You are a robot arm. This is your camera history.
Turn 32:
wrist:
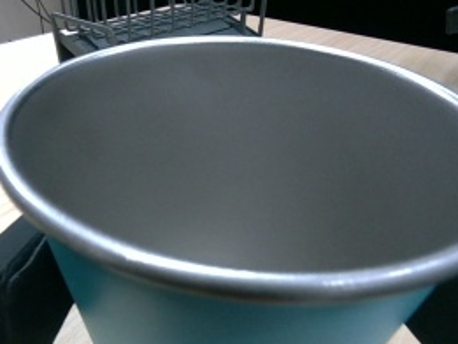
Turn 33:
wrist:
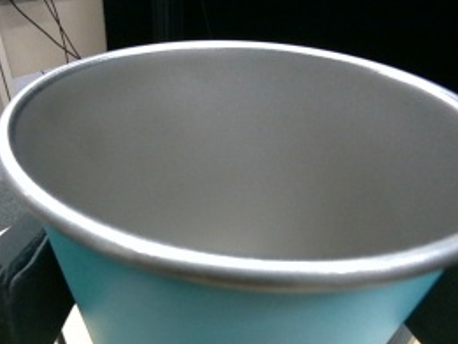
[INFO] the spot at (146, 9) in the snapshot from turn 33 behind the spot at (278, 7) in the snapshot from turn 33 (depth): 233 mm
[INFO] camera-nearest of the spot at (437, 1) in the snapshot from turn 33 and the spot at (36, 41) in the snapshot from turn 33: the spot at (437, 1) in the snapshot from turn 33
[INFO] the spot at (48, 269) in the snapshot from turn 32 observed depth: 75 mm
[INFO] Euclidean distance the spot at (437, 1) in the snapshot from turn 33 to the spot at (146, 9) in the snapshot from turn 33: 810 mm
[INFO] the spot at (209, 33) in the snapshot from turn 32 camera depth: 447 mm
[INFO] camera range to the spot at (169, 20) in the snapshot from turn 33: 1169 mm
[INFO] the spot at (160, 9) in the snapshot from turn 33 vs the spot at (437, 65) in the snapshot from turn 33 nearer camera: the spot at (437, 65) in the snapshot from turn 33
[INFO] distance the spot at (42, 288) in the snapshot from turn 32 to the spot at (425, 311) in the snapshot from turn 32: 79 mm
